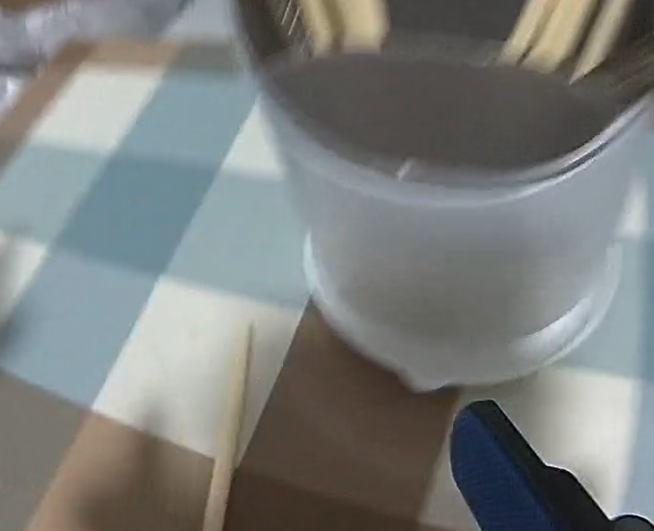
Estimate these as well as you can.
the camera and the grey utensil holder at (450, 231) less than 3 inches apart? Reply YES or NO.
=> NO.
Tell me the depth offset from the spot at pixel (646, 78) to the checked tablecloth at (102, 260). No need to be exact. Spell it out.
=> Six inches.
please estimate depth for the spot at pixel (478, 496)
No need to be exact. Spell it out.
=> Four inches.
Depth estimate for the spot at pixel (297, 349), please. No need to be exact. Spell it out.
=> Eight inches.
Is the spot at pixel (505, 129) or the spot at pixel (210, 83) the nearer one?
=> The spot at pixel (505, 129).
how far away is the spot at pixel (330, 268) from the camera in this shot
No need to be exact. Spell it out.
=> Seven inches.
